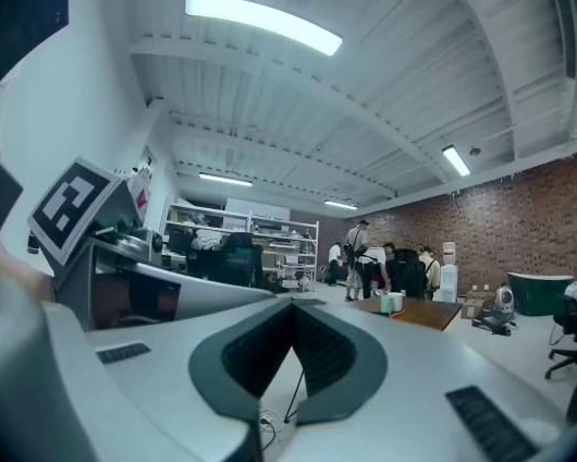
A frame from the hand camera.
Of the table located at (426, 315) and the point at (231, 264), the one farther from the camera is the point at (231, 264).
Relative to the camera, the point at (399, 154) sits at a depth of 2.6 meters.
Of the pair the point at (175, 116) and the point at (200, 159), the one farther out is the point at (200, 159).
The distance between the lens and the point at (392, 177) is 3.6 meters.
